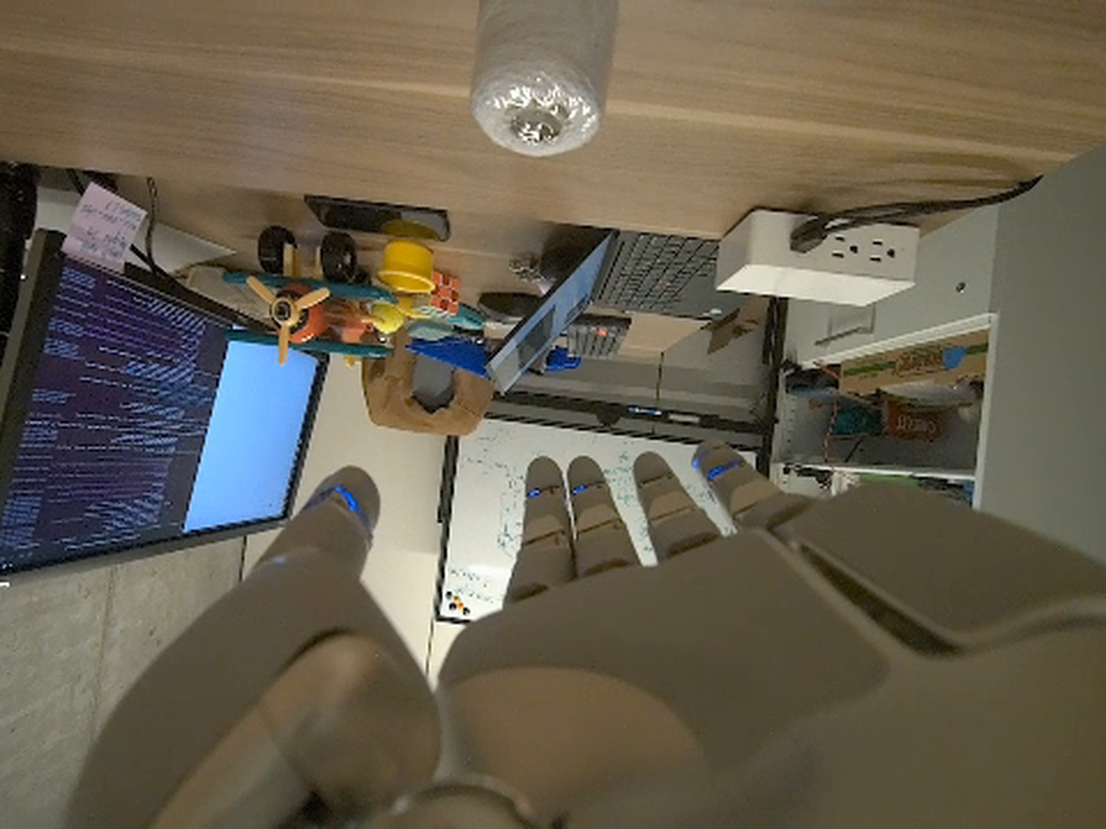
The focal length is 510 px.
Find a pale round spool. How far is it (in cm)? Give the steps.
Position in the image: (538, 67)
Edge pixels: (475, 69), (606, 81)
Size in pixels = sqrt((606 - 475)^2 + (81 - 69)^2) = 132 px
Real size: about 4.4 cm
Depth = focal length * real size / size in pixels = 510 * 4.4 / 132 = 17.0 cm
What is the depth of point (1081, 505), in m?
1.129
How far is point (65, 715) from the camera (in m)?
1.394
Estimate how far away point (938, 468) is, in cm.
157.2
